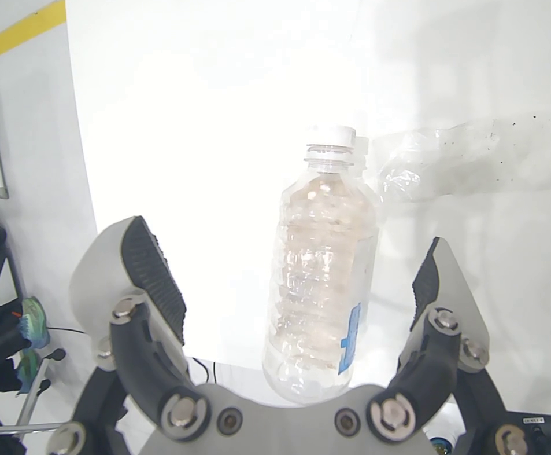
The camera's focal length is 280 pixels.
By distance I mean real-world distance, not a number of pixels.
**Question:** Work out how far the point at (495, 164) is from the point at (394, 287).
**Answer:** 10.8 centimetres

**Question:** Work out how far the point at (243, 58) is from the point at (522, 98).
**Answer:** 19.1 centimetres

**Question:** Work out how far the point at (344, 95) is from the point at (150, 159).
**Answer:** 18.0 centimetres

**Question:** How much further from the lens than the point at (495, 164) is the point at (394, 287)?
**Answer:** 3.8 centimetres

